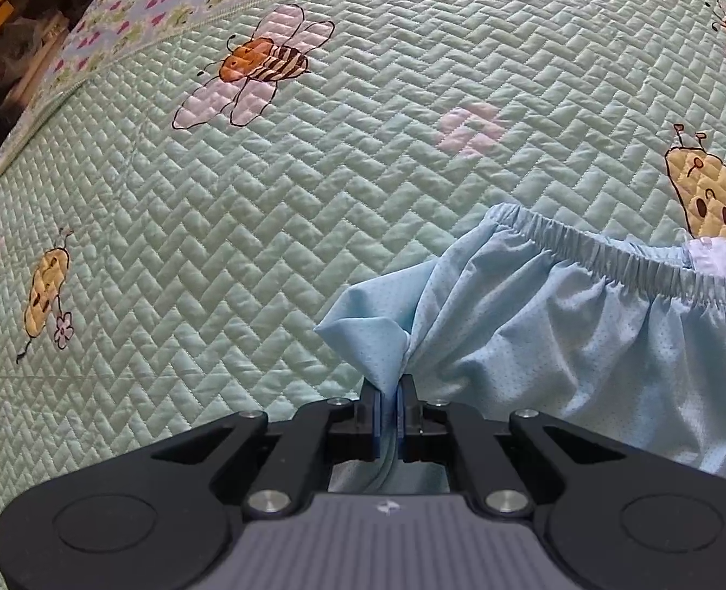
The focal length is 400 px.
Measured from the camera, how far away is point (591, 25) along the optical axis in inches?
11.27

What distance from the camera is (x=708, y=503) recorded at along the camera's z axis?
0.139 ft

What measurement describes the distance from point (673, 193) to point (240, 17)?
0.496 meters

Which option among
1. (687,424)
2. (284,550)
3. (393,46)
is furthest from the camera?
(393,46)

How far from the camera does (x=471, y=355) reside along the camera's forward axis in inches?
6.32

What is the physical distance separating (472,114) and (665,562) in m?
0.293

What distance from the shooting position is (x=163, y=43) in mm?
431

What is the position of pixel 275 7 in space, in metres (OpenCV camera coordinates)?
(-0.111, -0.341, 0.388)

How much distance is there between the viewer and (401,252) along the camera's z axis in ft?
0.805

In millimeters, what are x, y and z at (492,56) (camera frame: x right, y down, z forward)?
(108, -206, 292)

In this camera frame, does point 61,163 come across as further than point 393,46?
Yes

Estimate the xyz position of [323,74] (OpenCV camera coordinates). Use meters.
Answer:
(-0.037, -0.193, 0.318)

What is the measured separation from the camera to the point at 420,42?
31.1cm

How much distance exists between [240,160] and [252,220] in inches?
2.38

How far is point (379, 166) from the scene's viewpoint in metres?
0.270

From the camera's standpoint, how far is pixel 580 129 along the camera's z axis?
0.819ft

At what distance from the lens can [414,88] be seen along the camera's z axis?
29.2 cm

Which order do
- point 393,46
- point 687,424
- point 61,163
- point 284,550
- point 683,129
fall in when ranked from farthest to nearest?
point 61,163 > point 393,46 > point 683,129 > point 687,424 > point 284,550

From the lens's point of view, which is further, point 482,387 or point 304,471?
point 482,387

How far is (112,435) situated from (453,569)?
29.9 cm

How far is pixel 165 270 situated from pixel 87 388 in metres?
0.124

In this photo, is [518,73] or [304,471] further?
[518,73]

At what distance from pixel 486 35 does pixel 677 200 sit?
22.1cm
